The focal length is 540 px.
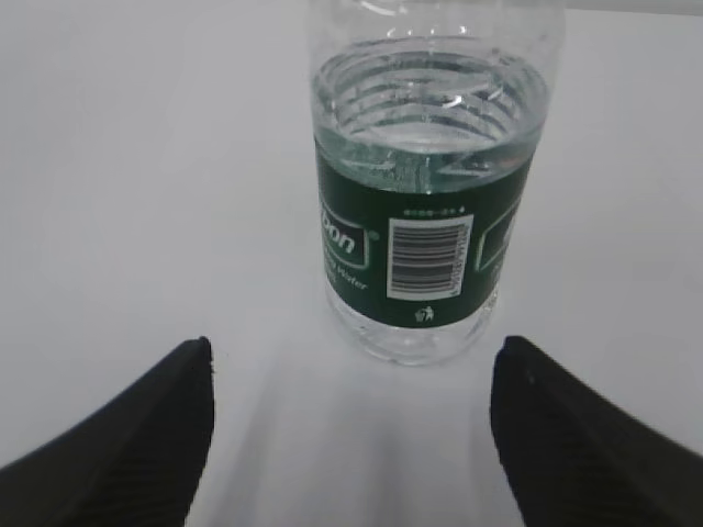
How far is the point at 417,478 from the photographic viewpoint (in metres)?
0.156

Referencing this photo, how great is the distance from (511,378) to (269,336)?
0.108 meters

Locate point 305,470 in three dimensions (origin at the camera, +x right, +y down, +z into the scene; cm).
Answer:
(-1.4, 6.6, 15.9)

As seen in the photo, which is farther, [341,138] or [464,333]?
[464,333]

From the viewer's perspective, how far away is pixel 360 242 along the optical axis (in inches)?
5.66

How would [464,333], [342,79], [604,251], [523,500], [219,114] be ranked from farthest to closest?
[219,114]
[604,251]
[464,333]
[342,79]
[523,500]

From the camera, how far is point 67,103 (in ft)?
1.031

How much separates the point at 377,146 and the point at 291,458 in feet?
0.318

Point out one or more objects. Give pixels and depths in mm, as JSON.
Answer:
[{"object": "bottle", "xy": [423, 219], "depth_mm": 134}]

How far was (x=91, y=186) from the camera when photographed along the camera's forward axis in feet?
0.846

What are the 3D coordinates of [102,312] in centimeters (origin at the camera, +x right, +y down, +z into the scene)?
(-9.4, 2.6, 20.3)

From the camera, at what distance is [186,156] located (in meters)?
0.274

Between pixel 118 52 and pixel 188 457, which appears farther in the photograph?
pixel 118 52

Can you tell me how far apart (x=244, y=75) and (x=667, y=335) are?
0.877 ft

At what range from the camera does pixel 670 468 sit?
7.1 centimetres

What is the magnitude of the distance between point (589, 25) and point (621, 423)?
36.9cm

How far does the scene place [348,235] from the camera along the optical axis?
0.145 meters

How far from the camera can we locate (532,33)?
14.61 inches
